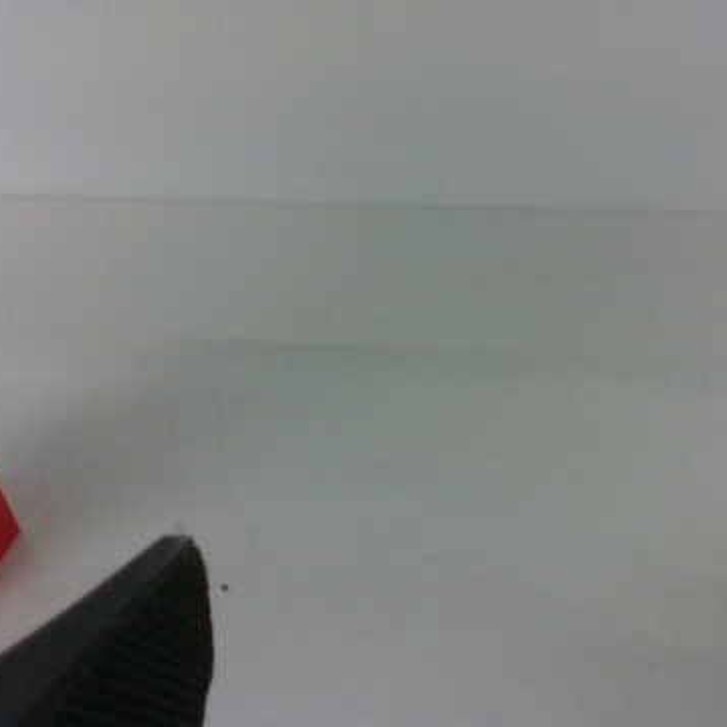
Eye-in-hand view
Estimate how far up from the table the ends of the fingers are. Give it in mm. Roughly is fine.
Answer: The drop is 202 mm.
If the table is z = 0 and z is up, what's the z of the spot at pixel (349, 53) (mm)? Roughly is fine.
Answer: Its height is 101 mm.
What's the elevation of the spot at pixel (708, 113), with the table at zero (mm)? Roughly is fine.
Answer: Its height is 70 mm.
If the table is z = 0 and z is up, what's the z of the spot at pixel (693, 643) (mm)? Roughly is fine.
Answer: It's 0 mm up.
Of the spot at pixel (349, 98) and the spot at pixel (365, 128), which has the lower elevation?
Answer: It's the spot at pixel (365, 128).
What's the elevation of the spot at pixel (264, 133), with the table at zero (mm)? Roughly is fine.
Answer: Its height is 40 mm.
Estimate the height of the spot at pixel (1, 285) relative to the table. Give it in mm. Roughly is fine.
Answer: Its height is 0 mm.
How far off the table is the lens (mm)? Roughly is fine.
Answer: The camera is at 298 mm.
